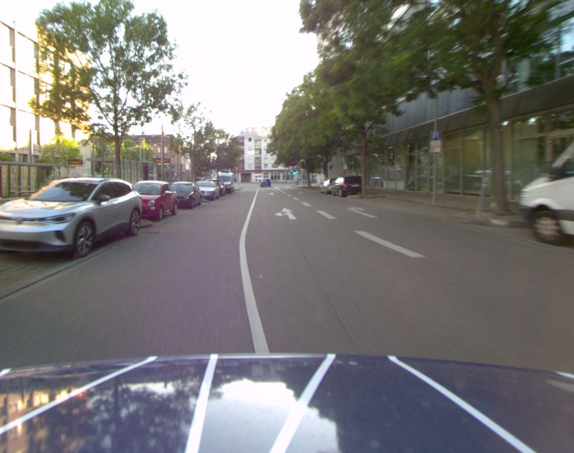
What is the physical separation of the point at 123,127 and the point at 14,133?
3395 centimetres

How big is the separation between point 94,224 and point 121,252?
114cm

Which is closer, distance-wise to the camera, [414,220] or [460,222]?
[460,222]

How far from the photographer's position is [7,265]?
5932 millimetres

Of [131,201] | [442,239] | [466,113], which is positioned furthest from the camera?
[466,113]

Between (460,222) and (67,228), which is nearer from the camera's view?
(67,228)

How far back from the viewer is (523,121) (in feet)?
52.5

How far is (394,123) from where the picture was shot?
1140 inches

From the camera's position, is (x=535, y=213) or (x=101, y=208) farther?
(x=535, y=213)

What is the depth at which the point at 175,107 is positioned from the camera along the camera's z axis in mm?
11789

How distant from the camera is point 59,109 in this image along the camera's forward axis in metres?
8.44

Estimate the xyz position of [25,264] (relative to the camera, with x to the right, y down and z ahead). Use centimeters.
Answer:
(-521, 81, 610)

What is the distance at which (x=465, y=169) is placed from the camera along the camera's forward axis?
66.9 feet

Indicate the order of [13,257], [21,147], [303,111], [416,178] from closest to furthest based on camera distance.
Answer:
[13,257], [303,111], [416,178], [21,147]

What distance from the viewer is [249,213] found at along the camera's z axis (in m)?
16.1

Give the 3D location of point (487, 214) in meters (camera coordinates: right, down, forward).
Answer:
(6.52, -0.54, 13.58)

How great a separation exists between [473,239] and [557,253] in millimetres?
1659

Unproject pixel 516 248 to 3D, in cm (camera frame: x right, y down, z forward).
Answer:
(469, 37, 875)

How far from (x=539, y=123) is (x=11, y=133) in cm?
4484

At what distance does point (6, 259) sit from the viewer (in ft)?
18.0

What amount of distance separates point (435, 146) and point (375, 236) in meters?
9.73

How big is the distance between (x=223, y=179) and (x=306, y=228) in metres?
30.4

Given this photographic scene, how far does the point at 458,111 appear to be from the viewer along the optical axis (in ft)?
66.1
